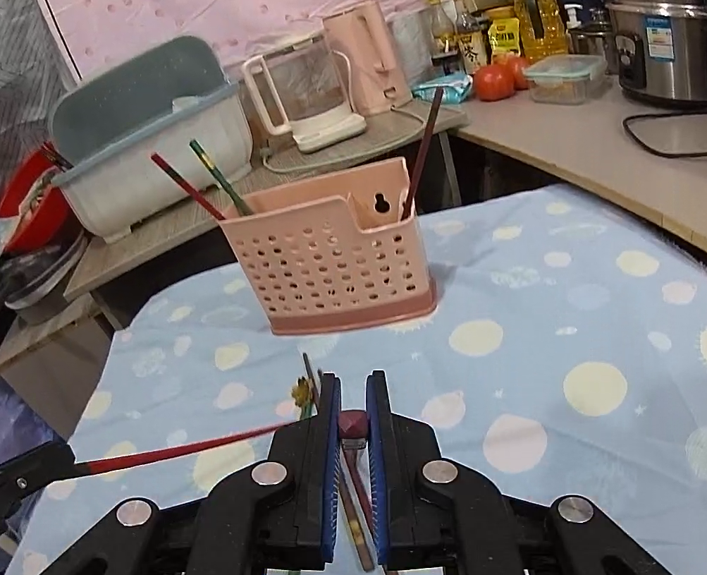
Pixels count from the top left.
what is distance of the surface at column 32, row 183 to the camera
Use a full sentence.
Measured from the camera, the surface at column 32, row 183 is 34.3 inches away.
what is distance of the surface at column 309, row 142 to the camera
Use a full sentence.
Measured from the camera, the surface at column 309, row 142 is 31.1 inches away.
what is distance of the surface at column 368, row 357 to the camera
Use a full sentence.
Measured from the camera, the surface at column 368, row 357 is 16.1 inches away.
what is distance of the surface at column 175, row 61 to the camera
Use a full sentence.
Measured from the camera, the surface at column 175, row 61 is 31.0 inches away.
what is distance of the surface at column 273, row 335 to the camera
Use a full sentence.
Measured from the camera, the surface at column 273, row 335 is 19.0 inches away.
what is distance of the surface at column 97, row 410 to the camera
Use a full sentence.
Measured from the camera, the surface at column 97, row 410 is 18.1 inches away.
